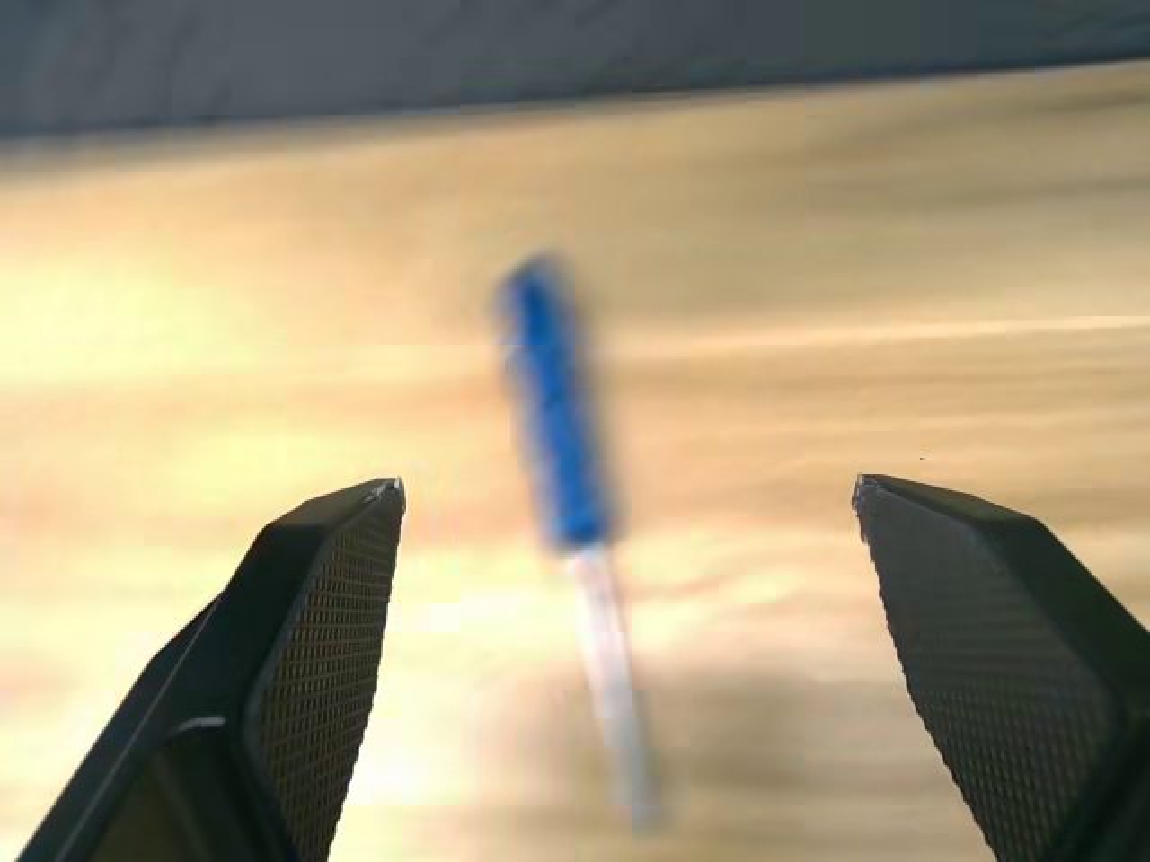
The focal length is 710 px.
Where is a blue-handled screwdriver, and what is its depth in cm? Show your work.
Position in the image: (545, 333)
Edge pixels: (530, 262), (628, 804)
Apparent size = √((628 − 530)² + (804 − 262)²) = 551 px
True size ≈ 15.7 cm
Distance = focal length × true size ÷ apparent size = 710 × 15.7 ÷ 551 = 20.2 cm
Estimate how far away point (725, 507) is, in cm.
18.6
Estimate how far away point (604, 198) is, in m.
0.236
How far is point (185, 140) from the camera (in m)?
0.275
